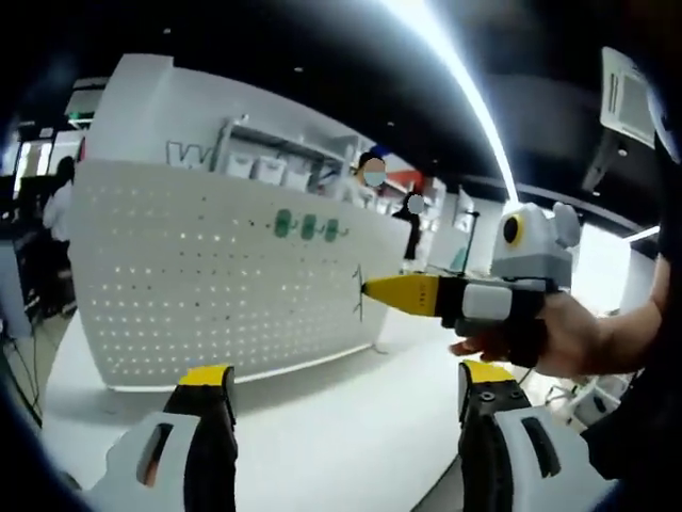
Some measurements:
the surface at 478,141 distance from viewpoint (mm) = 2835
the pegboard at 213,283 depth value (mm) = 298
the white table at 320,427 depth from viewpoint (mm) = 319
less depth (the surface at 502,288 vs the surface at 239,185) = surface at 502,288
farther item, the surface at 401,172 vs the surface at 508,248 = surface at 401,172
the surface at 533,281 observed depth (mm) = 124
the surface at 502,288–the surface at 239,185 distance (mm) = 322
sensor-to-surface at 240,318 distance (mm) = 344
